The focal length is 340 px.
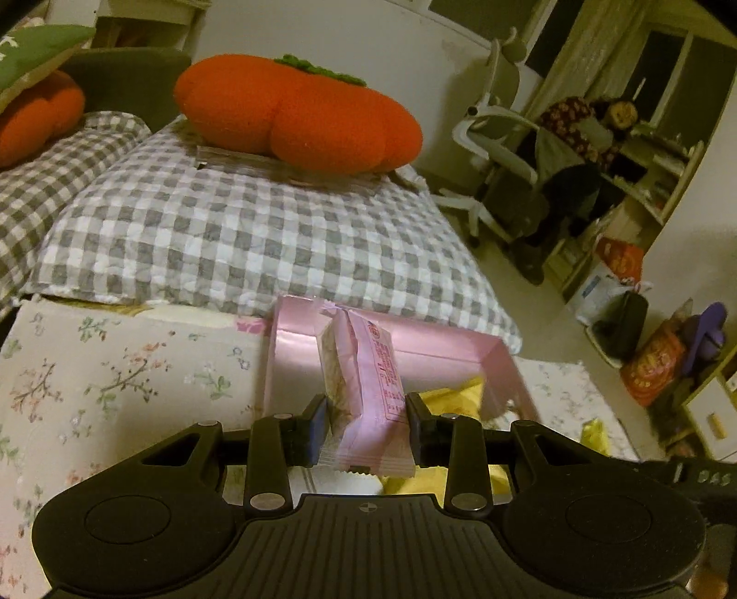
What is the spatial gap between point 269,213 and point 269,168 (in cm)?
9.8

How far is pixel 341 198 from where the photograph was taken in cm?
41.4

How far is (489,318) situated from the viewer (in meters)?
0.41

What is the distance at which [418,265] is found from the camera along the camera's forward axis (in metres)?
0.38

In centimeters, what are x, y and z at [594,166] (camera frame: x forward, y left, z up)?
(129.8, -110.1, 74.6)

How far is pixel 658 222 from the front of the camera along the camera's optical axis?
1.22m

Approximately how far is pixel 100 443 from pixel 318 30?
2039 millimetres

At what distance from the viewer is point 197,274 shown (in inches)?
11.04

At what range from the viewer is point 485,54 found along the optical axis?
60.80 inches

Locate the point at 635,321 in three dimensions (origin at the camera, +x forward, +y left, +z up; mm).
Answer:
(1286, -1272, -15)

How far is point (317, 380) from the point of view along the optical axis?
0.973 ft

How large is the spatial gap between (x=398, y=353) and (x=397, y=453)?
0.23 meters

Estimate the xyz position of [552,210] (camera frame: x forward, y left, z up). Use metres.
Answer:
(1.344, -0.825, 0.486)

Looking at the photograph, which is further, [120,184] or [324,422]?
[120,184]

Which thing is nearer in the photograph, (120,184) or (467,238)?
(120,184)

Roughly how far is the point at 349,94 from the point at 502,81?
1.51m

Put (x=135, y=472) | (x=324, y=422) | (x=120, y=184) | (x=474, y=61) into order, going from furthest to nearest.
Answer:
(x=474, y=61) → (x=120, y=184) → (x=324, y=422) → (x=135, y=472)

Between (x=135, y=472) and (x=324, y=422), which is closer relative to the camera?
(x=135, y=472)

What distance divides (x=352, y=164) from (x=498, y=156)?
1350 millimetres

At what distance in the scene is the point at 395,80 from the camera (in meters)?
1.65

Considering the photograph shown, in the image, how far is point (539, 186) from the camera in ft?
4.41

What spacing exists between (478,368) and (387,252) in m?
0.17

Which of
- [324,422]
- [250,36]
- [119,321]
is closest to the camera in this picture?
[324,422]
